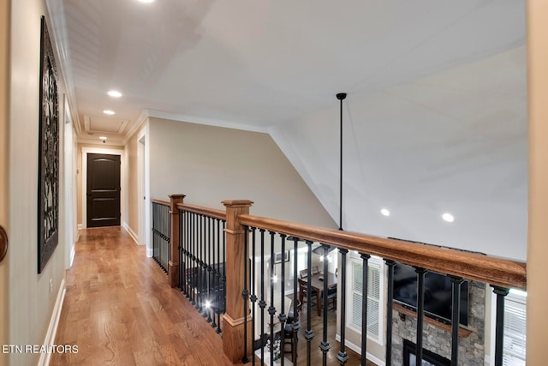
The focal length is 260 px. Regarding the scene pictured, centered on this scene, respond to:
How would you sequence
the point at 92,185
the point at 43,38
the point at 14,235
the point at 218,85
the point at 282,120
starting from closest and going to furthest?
the point at 14,235
the point at 43,38
the point at 218,85
the point at 282,120
the point at 92,185

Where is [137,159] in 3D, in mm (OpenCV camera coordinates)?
(-2758, -467, 5332)

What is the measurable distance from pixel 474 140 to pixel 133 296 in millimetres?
4251

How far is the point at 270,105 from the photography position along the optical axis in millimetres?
4105

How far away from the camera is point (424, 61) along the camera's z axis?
255 cm

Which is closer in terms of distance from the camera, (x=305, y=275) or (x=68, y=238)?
(x=68, y=238)

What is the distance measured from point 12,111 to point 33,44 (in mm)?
634

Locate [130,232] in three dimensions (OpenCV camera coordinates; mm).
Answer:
(-3200, 1108, 5891)

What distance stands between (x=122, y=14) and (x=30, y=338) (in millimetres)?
2104

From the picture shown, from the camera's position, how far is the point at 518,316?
166 inches

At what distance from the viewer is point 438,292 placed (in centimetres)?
542

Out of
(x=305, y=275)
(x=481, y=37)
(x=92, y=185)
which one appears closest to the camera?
(x=481, y=37)

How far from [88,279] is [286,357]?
4531 millimetres

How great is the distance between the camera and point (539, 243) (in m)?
0.54

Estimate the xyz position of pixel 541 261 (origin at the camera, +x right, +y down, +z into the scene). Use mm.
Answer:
(542, 158, 535)

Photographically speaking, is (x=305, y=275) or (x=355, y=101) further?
(x=305, y=275)

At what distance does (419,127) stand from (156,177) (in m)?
4.08

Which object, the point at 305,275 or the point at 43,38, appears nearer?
the point at 43,38

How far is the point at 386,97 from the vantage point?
11.0 ft

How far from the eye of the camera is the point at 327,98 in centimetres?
370

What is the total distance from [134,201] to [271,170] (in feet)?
9.91

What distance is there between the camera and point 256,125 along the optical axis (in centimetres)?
546

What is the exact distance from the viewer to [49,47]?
1.81 meters
